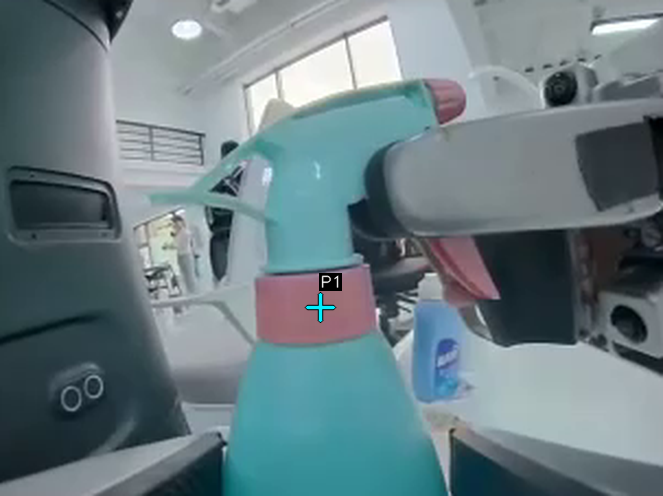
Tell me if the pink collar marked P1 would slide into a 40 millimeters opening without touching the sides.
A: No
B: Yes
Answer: B
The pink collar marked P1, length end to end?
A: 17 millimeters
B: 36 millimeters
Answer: B
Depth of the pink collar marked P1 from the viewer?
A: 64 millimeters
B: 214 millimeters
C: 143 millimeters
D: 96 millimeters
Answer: D
